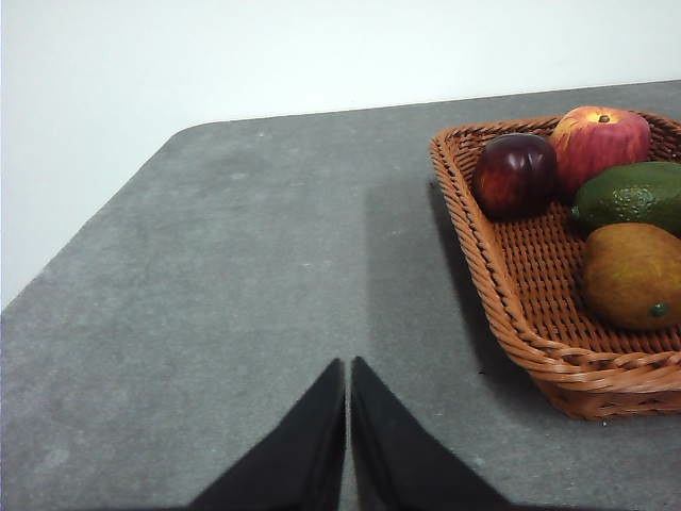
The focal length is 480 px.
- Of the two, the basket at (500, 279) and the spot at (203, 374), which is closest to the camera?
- Should be the basket at (500, 279).
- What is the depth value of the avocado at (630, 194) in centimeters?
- About 31.0 cm.
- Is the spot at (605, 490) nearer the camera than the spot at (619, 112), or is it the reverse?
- the spot at (605, 490)
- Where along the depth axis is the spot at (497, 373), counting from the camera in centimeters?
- That's 26.7 cm.
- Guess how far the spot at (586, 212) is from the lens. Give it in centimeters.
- The camera is 32.7 cm from the spot at (586, 212).
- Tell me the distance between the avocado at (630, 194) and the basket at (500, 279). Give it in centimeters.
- That's roughly 13.7 cm.
